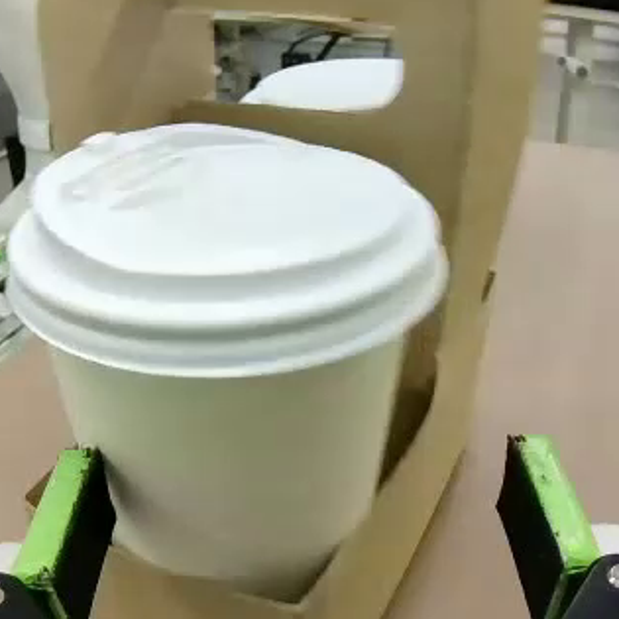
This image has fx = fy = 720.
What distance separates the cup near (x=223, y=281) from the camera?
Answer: 115 millimetres
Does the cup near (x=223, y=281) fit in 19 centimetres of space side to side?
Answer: yes
